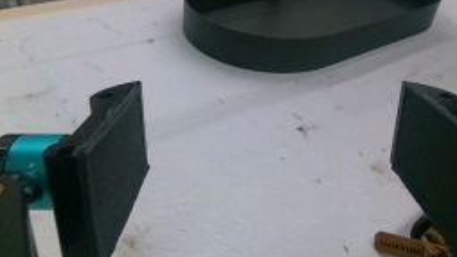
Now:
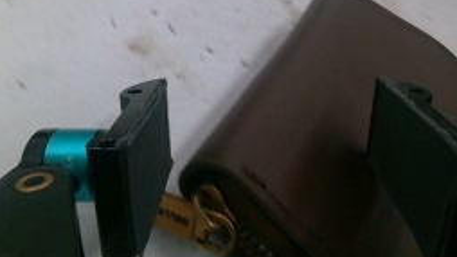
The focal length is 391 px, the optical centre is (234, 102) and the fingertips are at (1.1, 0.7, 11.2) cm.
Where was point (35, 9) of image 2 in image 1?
[319, 144]
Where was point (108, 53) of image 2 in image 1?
[359, 170]
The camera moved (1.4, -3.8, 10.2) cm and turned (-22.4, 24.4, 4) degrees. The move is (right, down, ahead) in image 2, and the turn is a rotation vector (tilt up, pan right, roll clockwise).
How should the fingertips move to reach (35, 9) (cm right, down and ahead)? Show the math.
In image 1: (319, 144)
Lens distortion: small
Corrected for the turn = (319, 144) rotated by (22.4, -24.4, -4) degrees = (145, -15)
Disparity in x = 145 - 35 = 110 px
Pixels from centre = 145 - 234 = -89 px
Depth = (focal length · move right - pixels from centre · move ahead) / disparity = (391 · 1.4 - (-89) · 10.2) / 110 = (547.4 - (-907.8)) / 110 = 1455.2 / 110 = 13.2 cm
Right of the camera = (x - centre x) · depth / focal length = (35 - 234) · 13.2 / 391 = -6.7 cm
Down from the camera = (y - centre y) · depth / focal length = (9 - 102) · 13.2 / 391 = -3.1 cm
From the fingertips = (right, down, depth) - fingertips = (-6.7, -3.1, 13.2) - (1.1, 0.7, 11.2) = (-7.8, -3.8, 2.0) cm
If I closed now, would that point be between the fingertips? no
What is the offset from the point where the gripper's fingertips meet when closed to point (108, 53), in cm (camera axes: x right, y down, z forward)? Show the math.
In image 1: (359, 170)
Lens distortion: small
Corrected for the turn = (359, 170) rotated by (22.4, -24.4, -4) degrees = (186, 10)
Disparity in x = 186 - 108 = 78 px
Pixels from centre = 186 - 234 = -48 px
Depth = (focal length · move right - pixels from centre · move ahead) / disparity = (391 · 1.4 - (-48) · 10.2) / 78 = (547.4 - (-489.6)) / 78 = 1037 / 78 = 13.3 cm
Right of the camera = (x - centre x) · depth / focal length = (108 - 234) · 13.3 / 391 = -4.3 cm
Down from the camera = (y - centre y) · depth / focal length = (53 - 102) · 13.3 / 391 = -1.7 cm
From the fingertips = (right, down, depth) - fingertips = (-4.3, -1.7, 13.3) - (1.1, 0.7, 11.2) = (-5.4, -2.4, 2.1) cm
If I closed now, would that point be between the fingertips? no
